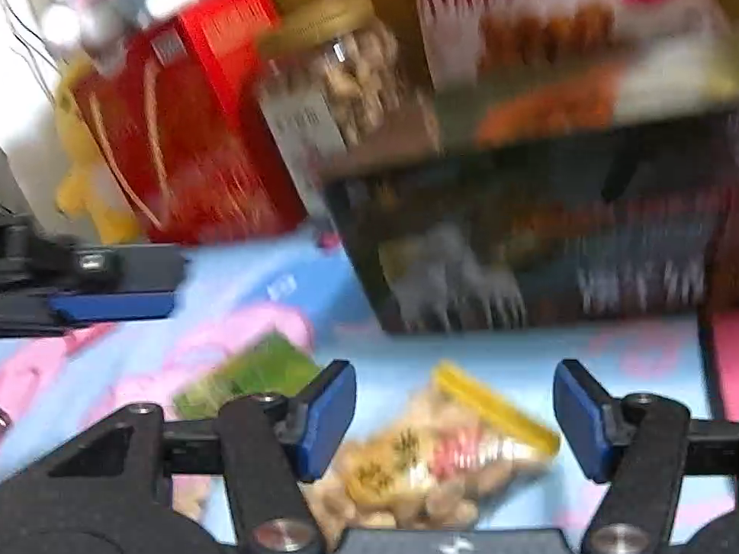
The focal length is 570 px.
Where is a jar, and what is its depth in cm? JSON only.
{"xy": [329, 83], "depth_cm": 35.2}
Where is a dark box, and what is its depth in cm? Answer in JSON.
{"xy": [655, 179], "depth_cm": 18.4}
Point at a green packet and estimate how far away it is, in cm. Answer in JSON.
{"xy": [274, 365], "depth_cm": 27.3}
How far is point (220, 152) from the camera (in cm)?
41.3
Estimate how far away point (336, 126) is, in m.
0.36
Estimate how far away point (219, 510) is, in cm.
19.7
